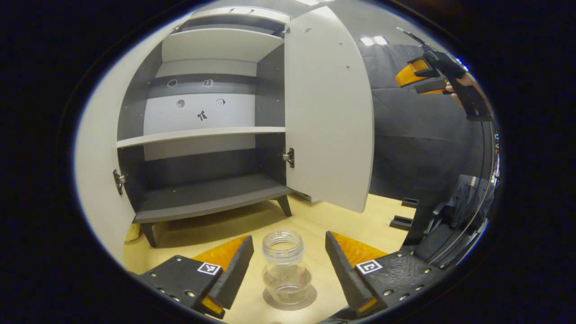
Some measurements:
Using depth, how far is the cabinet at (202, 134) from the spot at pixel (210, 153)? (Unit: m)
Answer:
Around 0.30 metres.
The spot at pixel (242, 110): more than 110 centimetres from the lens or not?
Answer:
No.
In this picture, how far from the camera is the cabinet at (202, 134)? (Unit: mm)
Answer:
Around 272 millimetres.
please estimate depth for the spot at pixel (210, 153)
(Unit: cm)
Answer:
Around 54 centimetres.
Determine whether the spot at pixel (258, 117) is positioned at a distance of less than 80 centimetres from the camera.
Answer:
Yes.
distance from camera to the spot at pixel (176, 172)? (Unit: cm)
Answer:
Around 46 centimetres.
